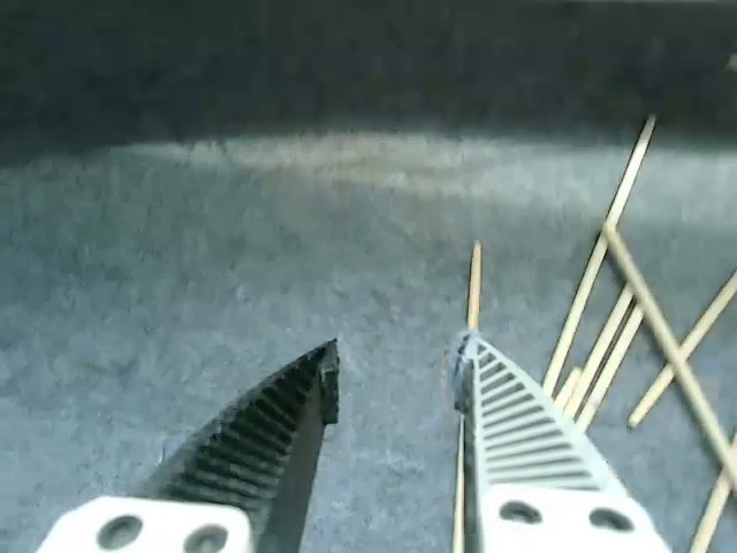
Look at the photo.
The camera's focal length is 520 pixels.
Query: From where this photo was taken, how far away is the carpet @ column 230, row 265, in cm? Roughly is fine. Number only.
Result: 31
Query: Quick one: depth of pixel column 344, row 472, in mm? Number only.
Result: 268
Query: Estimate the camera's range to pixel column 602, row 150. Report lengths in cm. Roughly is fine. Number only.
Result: 30
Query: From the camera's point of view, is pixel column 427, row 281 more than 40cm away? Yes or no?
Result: No.
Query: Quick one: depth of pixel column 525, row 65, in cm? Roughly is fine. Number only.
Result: 32
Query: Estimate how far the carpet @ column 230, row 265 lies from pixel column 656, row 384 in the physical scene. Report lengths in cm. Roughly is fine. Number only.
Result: 24
